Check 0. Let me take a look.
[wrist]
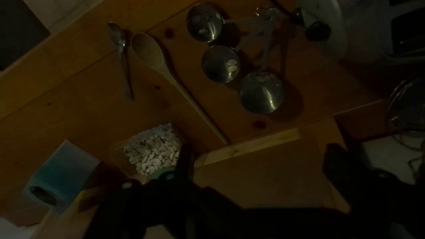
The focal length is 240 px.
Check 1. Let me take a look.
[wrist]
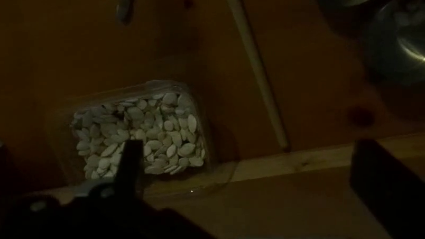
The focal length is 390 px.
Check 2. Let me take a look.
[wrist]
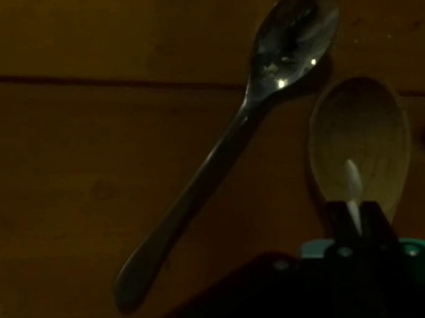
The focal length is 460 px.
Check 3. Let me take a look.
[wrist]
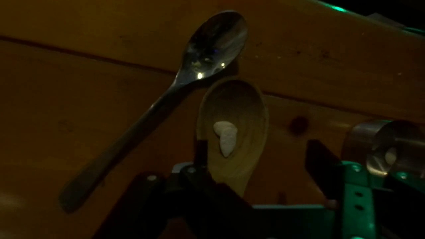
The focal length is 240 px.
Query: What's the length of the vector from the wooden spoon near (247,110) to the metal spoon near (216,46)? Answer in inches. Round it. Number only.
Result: 2
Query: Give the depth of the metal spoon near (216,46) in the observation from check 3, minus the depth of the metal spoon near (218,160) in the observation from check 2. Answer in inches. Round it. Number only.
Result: -2
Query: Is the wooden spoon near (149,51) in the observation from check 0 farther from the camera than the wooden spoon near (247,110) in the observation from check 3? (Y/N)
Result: Y.
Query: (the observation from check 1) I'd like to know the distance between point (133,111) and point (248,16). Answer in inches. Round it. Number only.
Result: 6
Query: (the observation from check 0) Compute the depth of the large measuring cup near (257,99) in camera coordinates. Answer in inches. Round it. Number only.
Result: 18
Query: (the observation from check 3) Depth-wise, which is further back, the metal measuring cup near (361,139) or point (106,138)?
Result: metal measuring cup near (361,139)
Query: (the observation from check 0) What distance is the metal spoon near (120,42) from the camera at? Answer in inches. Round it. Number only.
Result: 19
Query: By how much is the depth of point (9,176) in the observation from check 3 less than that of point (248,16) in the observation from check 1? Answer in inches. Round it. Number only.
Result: 10
